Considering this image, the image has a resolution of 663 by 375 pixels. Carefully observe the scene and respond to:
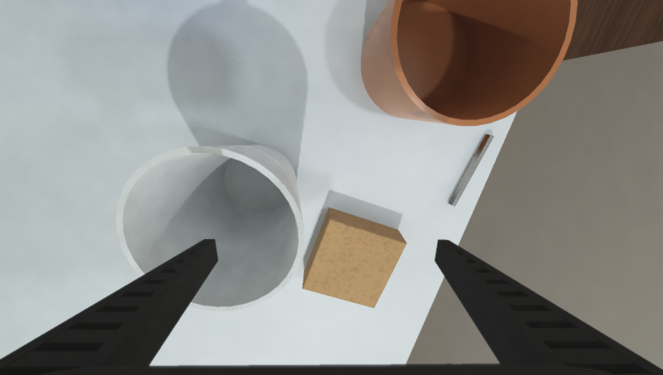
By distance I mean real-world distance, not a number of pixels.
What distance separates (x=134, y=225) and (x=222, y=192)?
0.275 feet

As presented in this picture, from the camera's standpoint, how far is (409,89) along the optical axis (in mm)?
119

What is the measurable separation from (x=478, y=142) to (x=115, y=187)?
0.313m

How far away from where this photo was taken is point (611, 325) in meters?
0.363

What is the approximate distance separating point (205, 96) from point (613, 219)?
57.7 centimetres

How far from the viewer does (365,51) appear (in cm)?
17.4

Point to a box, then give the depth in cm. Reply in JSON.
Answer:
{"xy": [353, 258], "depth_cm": 21.5}

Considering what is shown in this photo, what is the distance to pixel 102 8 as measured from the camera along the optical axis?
17.7cm

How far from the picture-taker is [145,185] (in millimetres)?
122

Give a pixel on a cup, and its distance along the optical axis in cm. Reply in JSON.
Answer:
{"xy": [221, 212], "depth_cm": 19.9}

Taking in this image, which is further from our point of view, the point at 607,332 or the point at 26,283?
the point at 607,332

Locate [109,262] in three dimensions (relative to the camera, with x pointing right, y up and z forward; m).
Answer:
(-0.207, -0.070, 0.236)

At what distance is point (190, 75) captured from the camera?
0.629ft

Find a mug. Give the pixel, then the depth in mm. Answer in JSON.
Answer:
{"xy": [464, 57], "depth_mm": 192}

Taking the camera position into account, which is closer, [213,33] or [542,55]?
[542,55]

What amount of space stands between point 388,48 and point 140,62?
185 mm

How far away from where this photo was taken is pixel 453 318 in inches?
27.02

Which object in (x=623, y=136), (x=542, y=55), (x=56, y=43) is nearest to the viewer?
(x=542, y=55)

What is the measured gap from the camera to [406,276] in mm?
255

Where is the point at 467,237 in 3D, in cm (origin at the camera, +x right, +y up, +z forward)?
(37.6, -14.0, 70.2)
